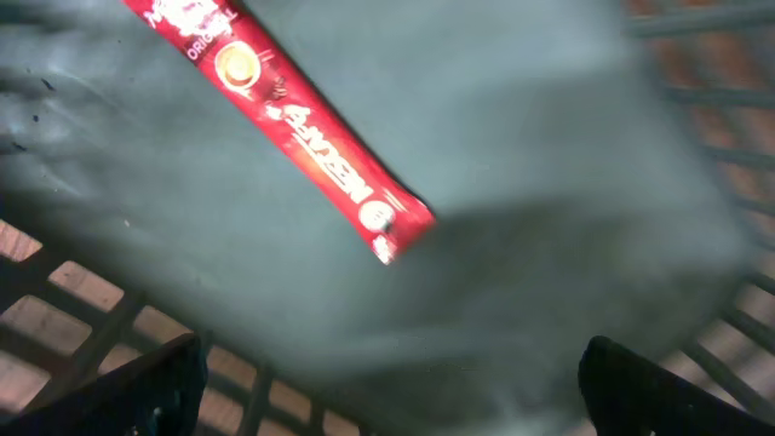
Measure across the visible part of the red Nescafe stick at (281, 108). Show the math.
True span ≈ 2.7 cm
Endpoints: (261, 129), (308, 82)
Span in the image = √((308 - 261)² + (129 - 82)²) = 66 px
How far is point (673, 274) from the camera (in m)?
0.22
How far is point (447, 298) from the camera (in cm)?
21.3
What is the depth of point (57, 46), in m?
0.15
